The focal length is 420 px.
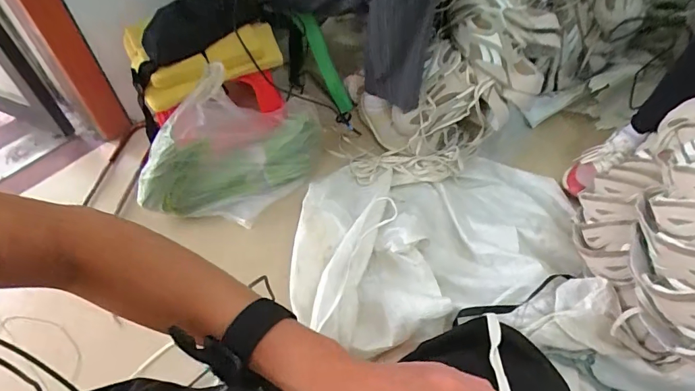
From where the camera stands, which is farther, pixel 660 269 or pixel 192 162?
pixel 192 162

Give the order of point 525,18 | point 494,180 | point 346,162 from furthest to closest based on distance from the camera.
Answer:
point 346,162 → point 494,180 → point 525,18

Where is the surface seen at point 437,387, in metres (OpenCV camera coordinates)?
(0.050, 0.108, 0.235)

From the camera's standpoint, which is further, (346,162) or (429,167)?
(346,162)

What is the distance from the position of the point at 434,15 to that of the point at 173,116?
1.884 feet

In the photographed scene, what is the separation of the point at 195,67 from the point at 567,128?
2.878ft

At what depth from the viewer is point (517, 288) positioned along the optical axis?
716 mm

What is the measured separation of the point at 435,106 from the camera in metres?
0.93

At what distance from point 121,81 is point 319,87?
20.06 inches

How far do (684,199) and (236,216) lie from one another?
0.77 meters

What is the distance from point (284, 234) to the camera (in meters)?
0.93

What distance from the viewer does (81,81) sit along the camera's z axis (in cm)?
108.9

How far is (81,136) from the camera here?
1.15 meters

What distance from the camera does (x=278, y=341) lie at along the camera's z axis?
25.9cm

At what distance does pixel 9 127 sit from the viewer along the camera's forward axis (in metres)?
1.29

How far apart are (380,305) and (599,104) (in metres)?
0.78

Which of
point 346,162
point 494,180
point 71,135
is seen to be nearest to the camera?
point 494,180

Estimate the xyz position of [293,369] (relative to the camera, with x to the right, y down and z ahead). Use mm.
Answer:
(-32, 105, 254)

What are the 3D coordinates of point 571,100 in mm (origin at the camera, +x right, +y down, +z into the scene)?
(576, -244, 1079)

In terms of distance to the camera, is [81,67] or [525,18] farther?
[81,67]

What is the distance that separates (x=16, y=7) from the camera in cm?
91.5

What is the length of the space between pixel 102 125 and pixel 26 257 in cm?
101.6

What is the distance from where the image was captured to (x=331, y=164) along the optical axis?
101.4cm
